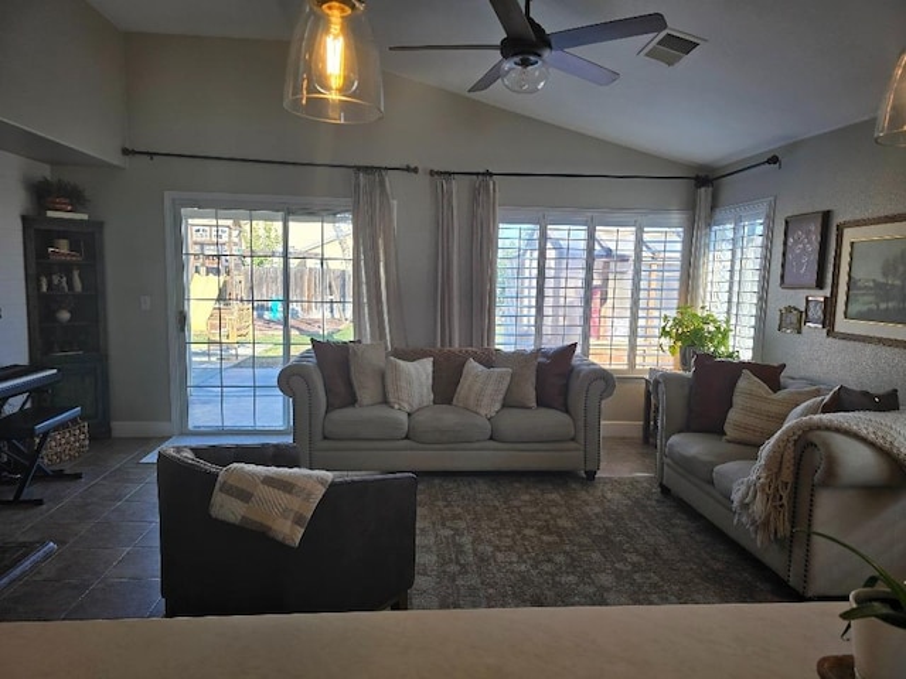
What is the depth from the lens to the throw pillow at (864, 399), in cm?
293.9
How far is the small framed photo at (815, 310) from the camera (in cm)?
391.0
